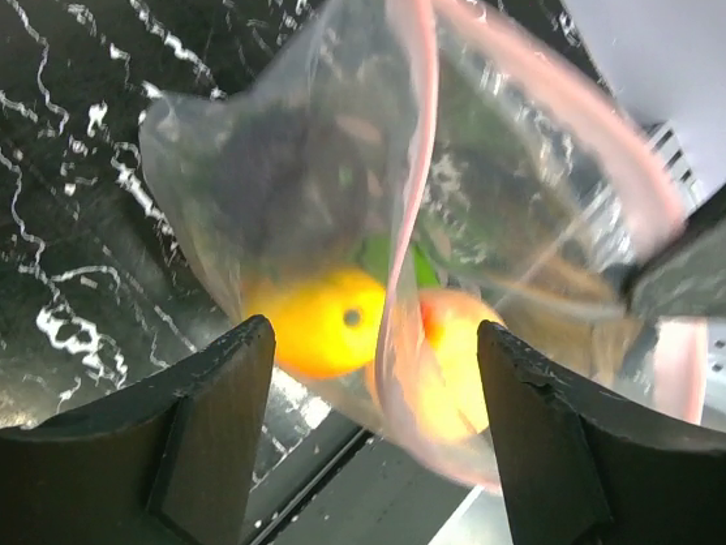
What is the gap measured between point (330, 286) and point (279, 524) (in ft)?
0.93

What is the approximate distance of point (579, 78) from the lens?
0.55 m

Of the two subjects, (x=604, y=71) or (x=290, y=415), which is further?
(x=604, y=71)

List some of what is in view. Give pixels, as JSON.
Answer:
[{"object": "strip", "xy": [403, 244]}]

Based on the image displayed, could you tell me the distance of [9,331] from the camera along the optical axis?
341mm

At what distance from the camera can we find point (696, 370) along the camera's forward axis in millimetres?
156

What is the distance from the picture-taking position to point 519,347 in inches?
4.66

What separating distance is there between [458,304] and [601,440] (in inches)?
6.80

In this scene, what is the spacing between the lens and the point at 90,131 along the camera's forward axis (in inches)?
14.10

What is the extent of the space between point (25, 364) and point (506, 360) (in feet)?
1.14

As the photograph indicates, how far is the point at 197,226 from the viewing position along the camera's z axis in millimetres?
383

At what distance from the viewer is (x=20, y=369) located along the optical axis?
34.4 centimetres

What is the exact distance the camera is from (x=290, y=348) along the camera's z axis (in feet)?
0.74

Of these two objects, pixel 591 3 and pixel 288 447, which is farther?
pixel 591 3

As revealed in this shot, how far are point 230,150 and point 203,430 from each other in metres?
0.33

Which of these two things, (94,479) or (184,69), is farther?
(184,69)

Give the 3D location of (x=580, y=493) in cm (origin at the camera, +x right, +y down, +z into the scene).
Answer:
(3.2, 3.3, 7.4)

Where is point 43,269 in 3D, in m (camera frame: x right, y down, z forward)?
(-0.215, -0.002, 0.348)
